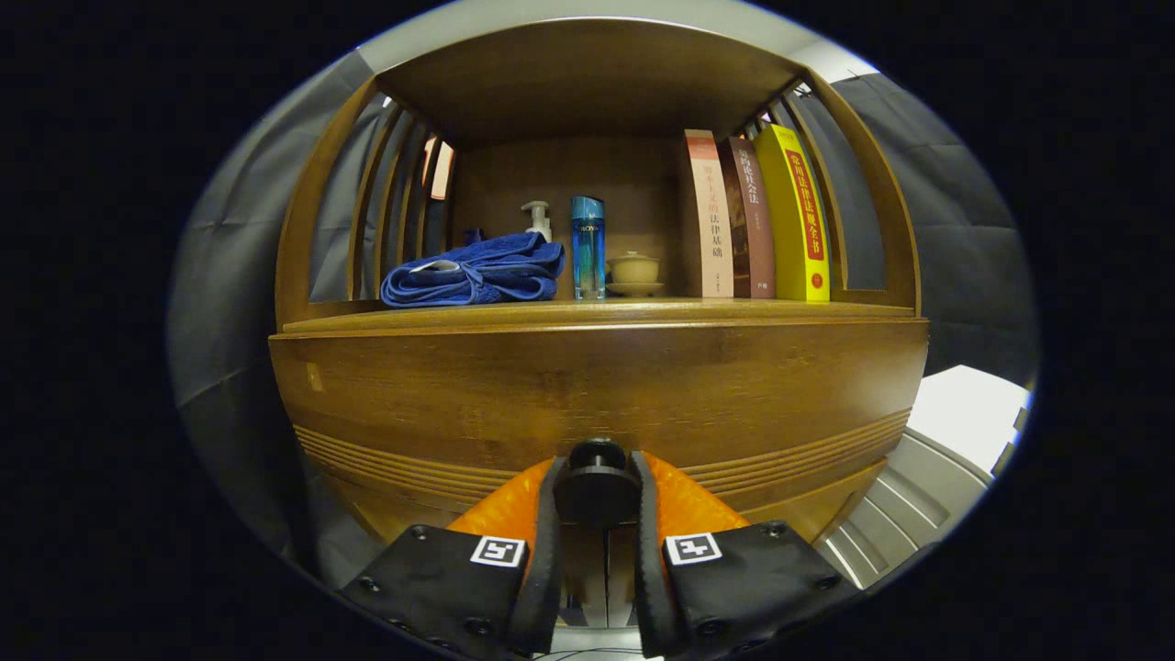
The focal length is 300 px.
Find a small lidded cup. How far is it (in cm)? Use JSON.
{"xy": [634, 271], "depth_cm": 43.0}
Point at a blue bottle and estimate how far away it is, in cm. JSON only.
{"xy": [587, 248], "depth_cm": 45.0}
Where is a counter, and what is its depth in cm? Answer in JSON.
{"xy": [597, 315], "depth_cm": 14.2}
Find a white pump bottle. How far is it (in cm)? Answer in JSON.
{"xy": [539, 220], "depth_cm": 46.3}
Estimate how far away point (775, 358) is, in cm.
14.3
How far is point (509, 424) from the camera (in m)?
0.148
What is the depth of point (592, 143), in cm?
46.5
